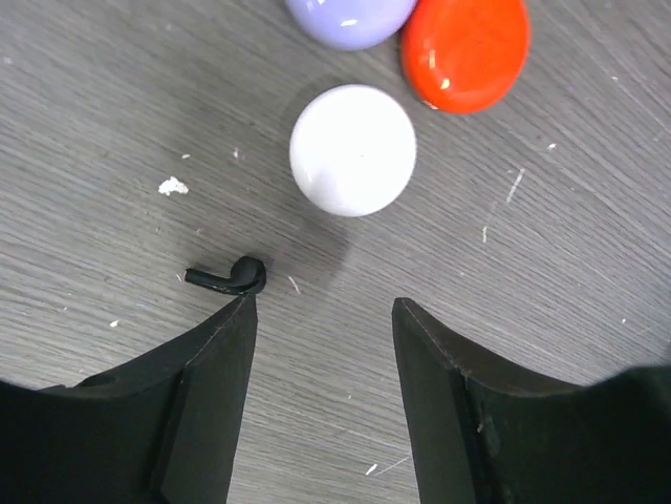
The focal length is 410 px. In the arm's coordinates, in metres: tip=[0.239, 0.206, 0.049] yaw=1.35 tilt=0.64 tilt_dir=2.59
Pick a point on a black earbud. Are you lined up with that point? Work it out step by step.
Black earbud: pixel (247, 272)
Going straight down, the gripper lands at: (306, 275)
Gap right in the picture ≈ -0.025 m
Gap up in the picture ≈ 0.005 m
Picture right, in the arm's axes = (cos(yaw), sin(yaw)) = (cos(1.35), sin(1.35)) = (0.219, 0.976)
Picture up, in the arm's axes = (-sin(yaw), cos(yaw)) = (-0.976, 0.219)
Move = gap right × picture right + gap up × picture up = -0.025 × (0.219, 0.976) + 0.005 × (-0.976, 0.219) = (-0.010, -0.023) m
New position = tip + move = (0.239, 0.206) + (-0.010, -0.023) = (0.229, 0.183) m
Distance to move = √((-0.010)² + (-0.023)²) = 0.025 m
Lined up (within 0.02 m)? 0.025 ≥ 0.02, so no
